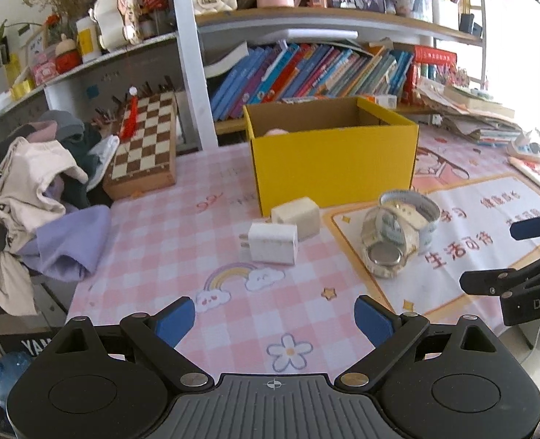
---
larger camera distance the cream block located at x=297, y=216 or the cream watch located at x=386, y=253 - the cream block
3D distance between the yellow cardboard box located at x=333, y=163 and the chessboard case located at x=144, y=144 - 37.9 cm
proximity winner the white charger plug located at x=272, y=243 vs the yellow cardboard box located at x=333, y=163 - the white charger plug
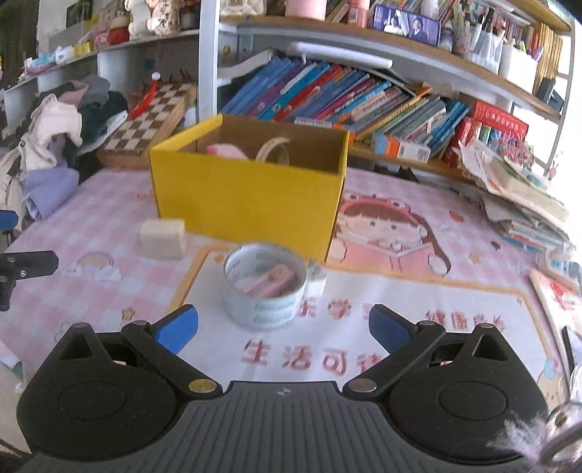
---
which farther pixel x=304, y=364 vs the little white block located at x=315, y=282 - the little white block located at x=315, y=282
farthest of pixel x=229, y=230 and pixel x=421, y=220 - pixel x=421, y=220
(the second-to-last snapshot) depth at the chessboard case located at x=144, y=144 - 50.2 cm
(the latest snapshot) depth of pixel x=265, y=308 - 23.1 cm
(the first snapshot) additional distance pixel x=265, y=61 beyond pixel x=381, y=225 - 36.5 cm
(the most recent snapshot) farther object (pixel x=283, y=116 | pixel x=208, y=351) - pixel x=283, y=116
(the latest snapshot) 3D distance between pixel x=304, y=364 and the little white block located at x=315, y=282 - 8.7 cm
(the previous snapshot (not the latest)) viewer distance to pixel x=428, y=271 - 27.2 cm
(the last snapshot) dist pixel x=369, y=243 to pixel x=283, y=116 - 42.2 cm
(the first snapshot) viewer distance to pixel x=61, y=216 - 33.9 cm
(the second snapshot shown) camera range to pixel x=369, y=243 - 37.7 cm
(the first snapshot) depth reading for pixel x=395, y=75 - 69.9 cm
